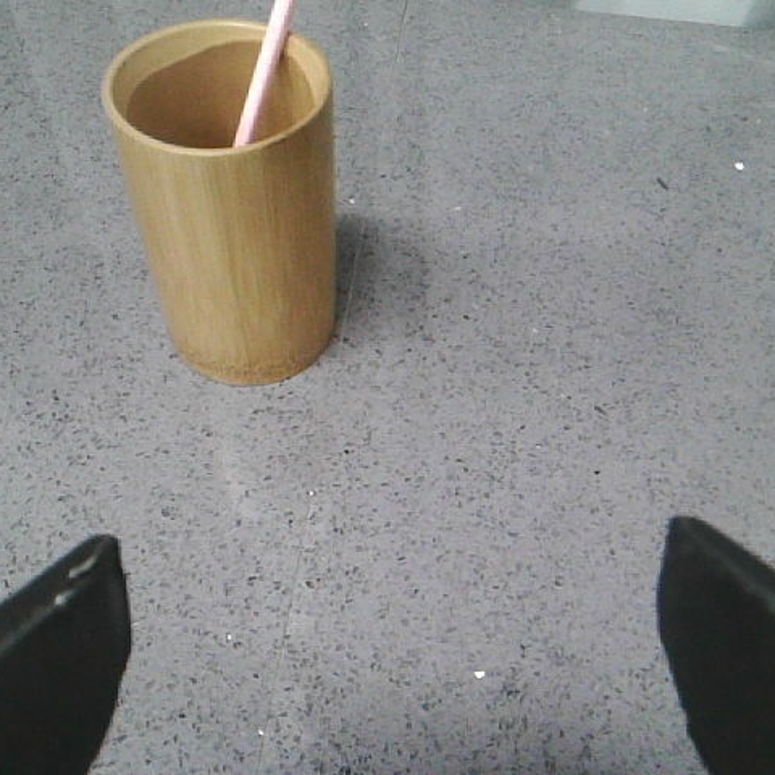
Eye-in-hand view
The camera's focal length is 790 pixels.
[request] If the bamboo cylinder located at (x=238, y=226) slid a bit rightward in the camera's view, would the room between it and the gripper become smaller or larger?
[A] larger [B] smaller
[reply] B
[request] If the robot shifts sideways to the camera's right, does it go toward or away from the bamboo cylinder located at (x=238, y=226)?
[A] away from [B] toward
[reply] A
